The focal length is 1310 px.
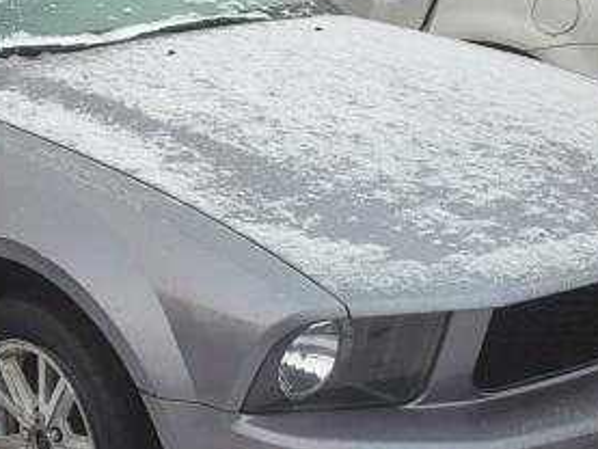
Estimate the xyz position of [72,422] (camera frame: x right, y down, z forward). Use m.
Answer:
(-0.47, 0.41, 2.67)

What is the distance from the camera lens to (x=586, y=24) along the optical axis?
4.78 metres

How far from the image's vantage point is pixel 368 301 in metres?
2.29

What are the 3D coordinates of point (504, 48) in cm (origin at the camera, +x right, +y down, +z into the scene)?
(75, -65, 501)

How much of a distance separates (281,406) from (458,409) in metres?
0.32

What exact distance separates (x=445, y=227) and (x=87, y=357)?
73cm

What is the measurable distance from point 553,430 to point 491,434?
0.12 metres

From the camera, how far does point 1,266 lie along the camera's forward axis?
2735 millimetres

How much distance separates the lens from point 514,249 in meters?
2.47

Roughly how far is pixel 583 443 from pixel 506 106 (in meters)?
1.00

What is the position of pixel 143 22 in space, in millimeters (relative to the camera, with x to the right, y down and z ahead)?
(-413, -537, 3490)

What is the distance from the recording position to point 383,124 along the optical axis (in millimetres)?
2953

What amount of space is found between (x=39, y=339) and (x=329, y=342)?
0.66 metres

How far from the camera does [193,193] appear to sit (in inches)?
99.6

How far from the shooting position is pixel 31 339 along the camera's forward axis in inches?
105

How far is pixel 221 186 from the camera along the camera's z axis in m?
2.57

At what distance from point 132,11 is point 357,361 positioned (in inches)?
60.5

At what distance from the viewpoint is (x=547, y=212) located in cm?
263
